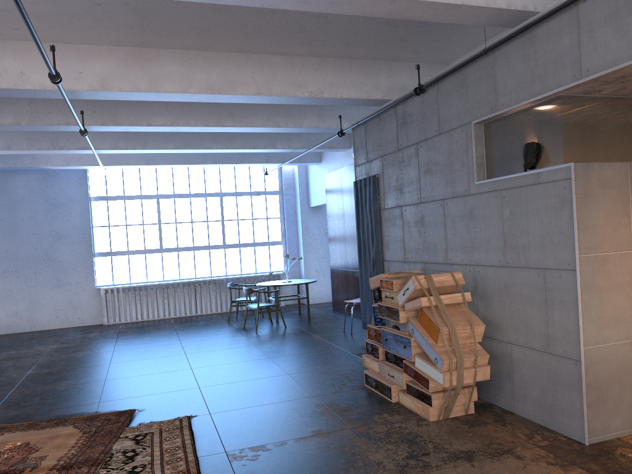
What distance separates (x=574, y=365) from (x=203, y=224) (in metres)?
11.0

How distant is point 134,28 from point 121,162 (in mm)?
6352

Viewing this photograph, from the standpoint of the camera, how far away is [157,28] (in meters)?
5.66

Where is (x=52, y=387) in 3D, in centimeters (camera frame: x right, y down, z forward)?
(-368, 178, 702)

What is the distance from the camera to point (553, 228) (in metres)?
4.33

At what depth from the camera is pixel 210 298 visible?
13463mm

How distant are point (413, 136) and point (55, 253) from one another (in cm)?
965

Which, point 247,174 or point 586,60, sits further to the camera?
point 247,174

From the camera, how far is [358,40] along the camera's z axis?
6.37 meters

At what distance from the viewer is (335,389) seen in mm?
6086

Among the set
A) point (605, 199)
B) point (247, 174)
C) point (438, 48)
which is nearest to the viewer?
point (605, 199)

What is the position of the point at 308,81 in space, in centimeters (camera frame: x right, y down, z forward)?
(-39, -209, 683)

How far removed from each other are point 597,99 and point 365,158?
149 inches

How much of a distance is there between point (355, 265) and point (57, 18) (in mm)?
7148

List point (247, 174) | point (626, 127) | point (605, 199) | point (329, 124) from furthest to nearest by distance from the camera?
1. point (247, 174)
2. point (329, 124)
3. point (626, 127)
4. point (605, 199)

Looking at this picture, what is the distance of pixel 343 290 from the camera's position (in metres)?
12.0

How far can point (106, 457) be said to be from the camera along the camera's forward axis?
4472 millimetres

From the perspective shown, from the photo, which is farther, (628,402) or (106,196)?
(106,196)

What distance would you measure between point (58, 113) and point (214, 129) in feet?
7.01

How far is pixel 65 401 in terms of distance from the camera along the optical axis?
6301mm

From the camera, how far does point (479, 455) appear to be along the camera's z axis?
4081 mm

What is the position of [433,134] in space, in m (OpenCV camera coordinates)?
(1.03, -1.25, 5.98)

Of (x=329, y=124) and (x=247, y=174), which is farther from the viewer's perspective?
(x=247, y=174)
